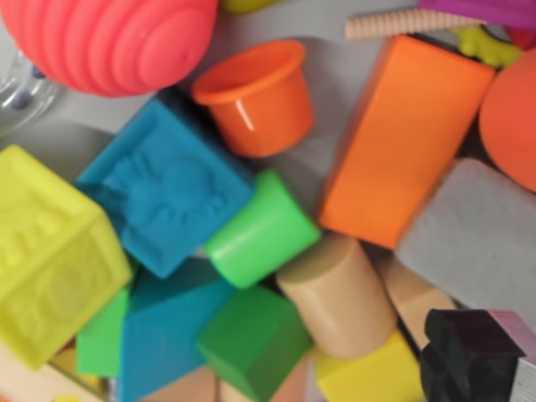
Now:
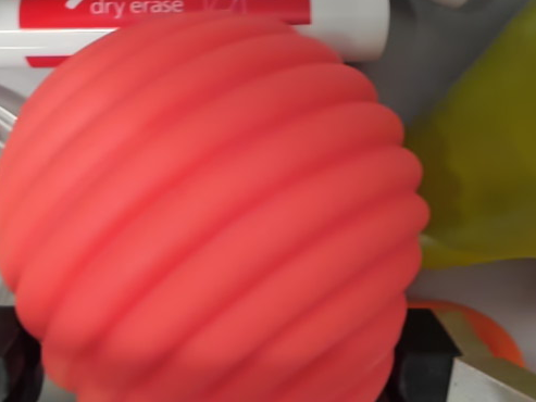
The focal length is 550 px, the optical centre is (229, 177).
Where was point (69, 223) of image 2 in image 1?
out of view
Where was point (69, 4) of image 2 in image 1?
out of view
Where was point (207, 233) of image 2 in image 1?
out of view
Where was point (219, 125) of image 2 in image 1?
out of view
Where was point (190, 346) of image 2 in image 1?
out of view
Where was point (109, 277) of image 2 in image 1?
out of view
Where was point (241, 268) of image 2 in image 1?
out of view
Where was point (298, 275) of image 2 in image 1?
out of view
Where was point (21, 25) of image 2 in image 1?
out of view
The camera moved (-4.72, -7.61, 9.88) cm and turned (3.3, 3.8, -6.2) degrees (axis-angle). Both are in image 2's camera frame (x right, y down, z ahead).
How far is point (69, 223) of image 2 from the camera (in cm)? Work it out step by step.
Match in image 1: out of view, so can't triangulate
Depth by eye ≈ 7.5 cm
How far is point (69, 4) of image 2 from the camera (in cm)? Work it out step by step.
Match in image 1: out of view, so can't triangulate
Depth by eye ≈ 12.0 cm
